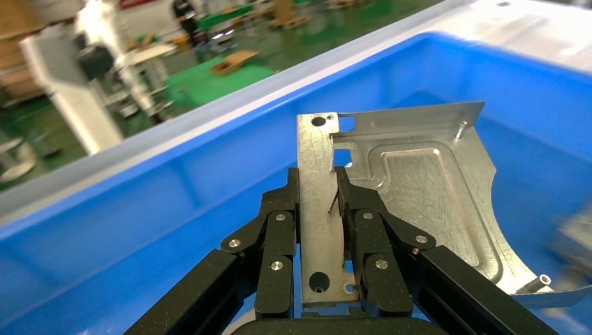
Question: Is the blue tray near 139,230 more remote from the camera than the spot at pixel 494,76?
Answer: no

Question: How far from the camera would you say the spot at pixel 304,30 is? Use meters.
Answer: The range from the camera to the spot at pixel 304,30 is 4.197 m.

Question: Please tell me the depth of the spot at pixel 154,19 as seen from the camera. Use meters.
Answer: The range from the camera to the spot at pixel 154,19 is 3.549 m.

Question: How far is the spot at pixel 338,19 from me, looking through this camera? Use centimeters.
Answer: The z-distance from the camera to the spot at pixel 338,19 is 433.8 cm.

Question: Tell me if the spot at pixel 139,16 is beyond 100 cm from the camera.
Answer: yes

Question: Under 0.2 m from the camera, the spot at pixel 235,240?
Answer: yes

